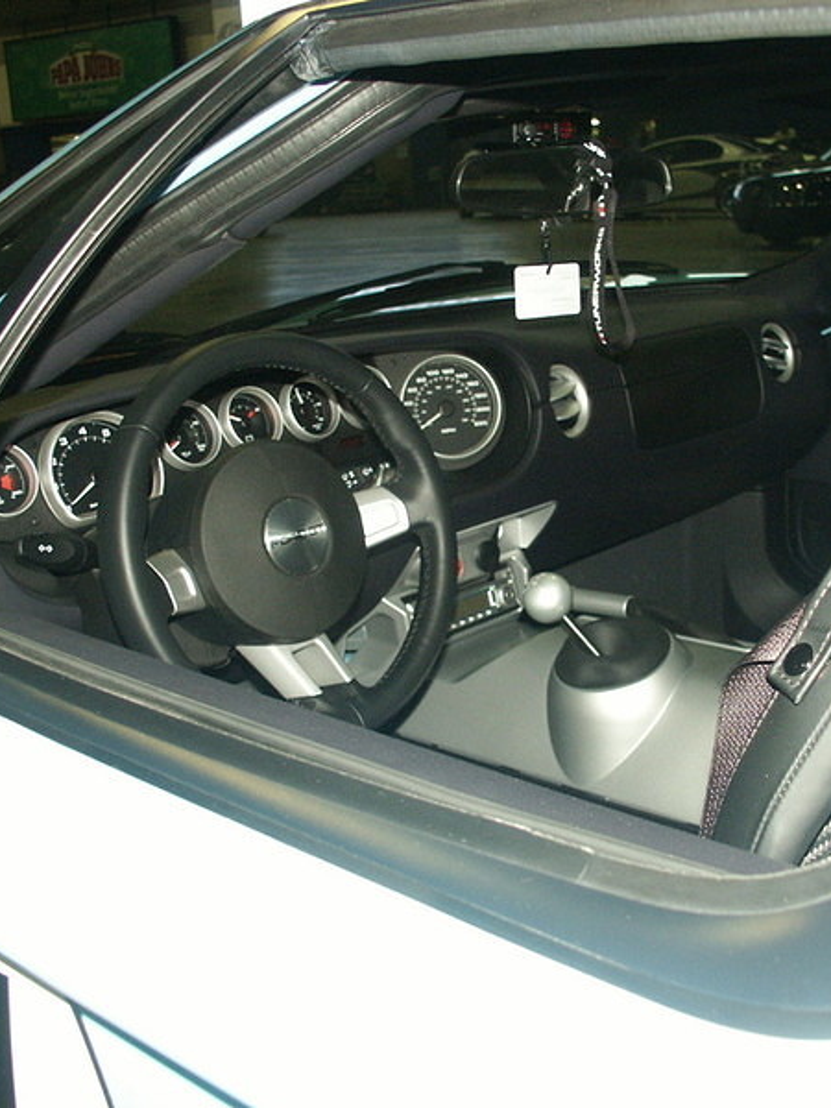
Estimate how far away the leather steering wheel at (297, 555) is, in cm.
130.7
